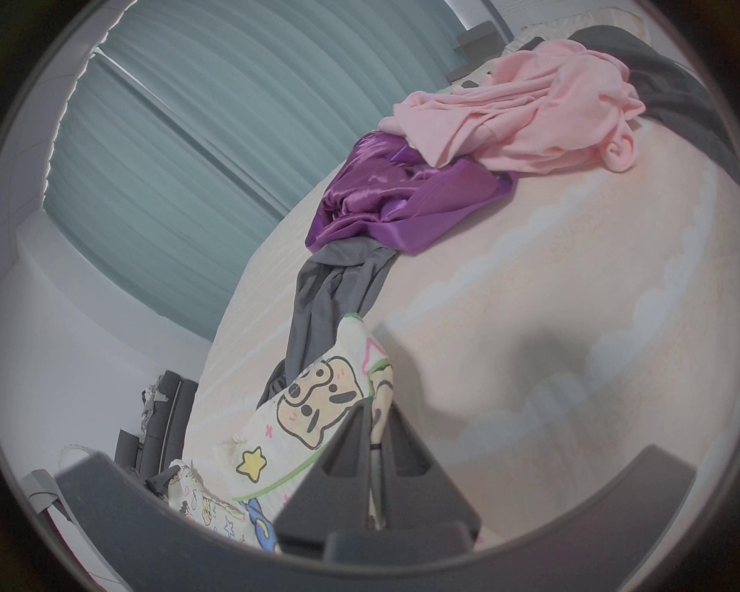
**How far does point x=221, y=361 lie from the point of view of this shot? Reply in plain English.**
The camera sees point x=221, y=361 at a depth of 361 mm.

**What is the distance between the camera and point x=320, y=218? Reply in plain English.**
The range from the camera to point x=320, y=218 is 223 mm.

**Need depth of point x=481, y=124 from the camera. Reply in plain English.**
Looking through the camera, point x=481, y=124 is about 99 mm away.

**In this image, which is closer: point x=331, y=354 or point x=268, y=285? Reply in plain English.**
When point x=331, y=354 and point x=268, y=285 are compared by distance to the camera, the closer is point x=331, y=354.

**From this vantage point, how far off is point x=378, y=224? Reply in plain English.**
Point x=378, y=224 sits 124 mm from the camera.

